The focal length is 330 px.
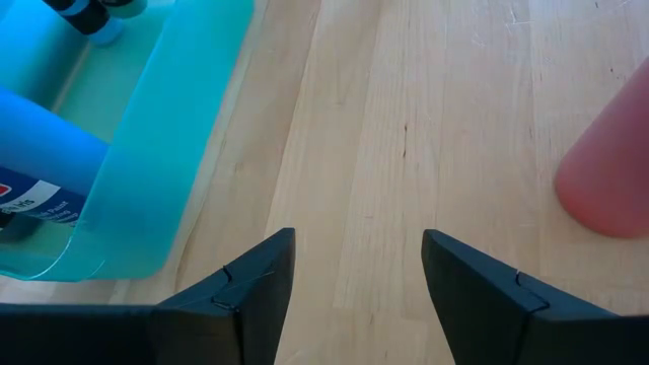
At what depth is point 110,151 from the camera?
0.150 meters

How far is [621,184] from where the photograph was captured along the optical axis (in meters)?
0.118

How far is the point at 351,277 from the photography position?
0.168 metres

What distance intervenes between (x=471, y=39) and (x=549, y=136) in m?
0.079

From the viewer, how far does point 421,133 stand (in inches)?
7.40

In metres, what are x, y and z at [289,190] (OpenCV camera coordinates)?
(-0.023, 0.003, 0.197)

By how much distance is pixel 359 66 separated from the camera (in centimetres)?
21.8

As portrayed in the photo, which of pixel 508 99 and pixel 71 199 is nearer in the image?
pixel 71 199

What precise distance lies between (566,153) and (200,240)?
0.207m

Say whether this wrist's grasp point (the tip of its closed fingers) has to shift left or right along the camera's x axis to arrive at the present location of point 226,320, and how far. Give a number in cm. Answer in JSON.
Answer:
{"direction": "left", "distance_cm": 2.7}

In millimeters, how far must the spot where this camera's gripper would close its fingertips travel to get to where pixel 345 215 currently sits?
72

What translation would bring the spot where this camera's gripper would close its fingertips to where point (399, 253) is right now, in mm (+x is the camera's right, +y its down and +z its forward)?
(26, 16, 57)

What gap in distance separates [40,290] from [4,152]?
0.138 m

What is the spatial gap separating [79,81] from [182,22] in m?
0.177

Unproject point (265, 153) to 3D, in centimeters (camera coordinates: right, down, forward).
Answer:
(-4.0, -2.1, 21.1)

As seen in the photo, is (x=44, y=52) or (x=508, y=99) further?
(x=44, y=52)

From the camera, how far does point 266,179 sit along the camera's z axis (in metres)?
0.204

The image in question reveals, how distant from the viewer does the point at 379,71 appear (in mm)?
212

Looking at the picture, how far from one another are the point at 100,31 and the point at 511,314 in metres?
0.366

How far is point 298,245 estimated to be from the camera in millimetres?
182

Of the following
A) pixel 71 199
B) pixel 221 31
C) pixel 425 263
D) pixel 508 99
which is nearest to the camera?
pixel 425 263

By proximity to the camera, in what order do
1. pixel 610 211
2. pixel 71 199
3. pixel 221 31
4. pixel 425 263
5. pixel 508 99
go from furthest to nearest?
1. pixel 221 31
2. pixel 508 99
3. pixel 71 199
4. pixel 610 211
5. pixel 425 263

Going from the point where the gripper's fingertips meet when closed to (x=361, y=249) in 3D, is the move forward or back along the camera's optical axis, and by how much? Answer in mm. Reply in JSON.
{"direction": "forward", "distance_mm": 63}

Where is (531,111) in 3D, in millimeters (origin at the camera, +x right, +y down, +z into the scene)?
(110, -40, 176)

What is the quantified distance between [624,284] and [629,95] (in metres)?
0.082

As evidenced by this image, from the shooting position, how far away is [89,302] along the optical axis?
0.205 meters

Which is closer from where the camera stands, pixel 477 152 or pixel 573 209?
pixel 573 209
